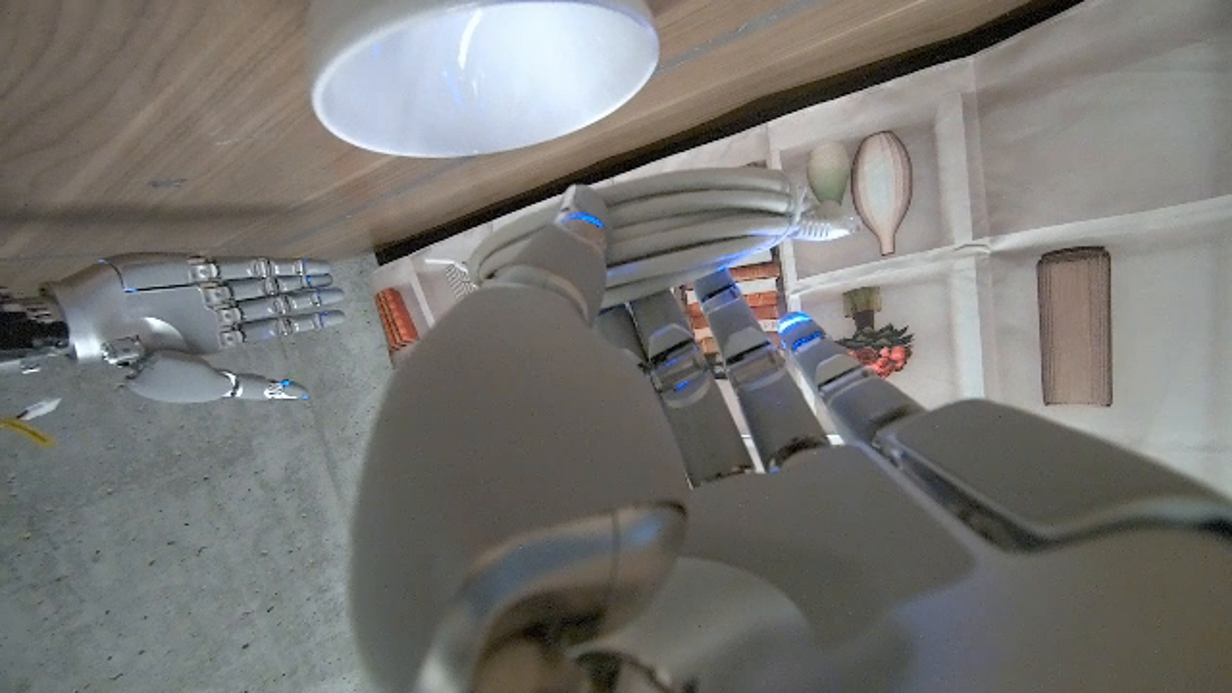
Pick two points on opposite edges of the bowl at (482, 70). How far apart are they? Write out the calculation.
True span ≈ 13.2 cm
Edges: (310, 78), (649, 78)
Span in the image = 649 - 310 = 339 px
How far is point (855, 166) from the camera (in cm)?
49.3
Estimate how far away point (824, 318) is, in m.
0.547
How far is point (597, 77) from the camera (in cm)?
20.8
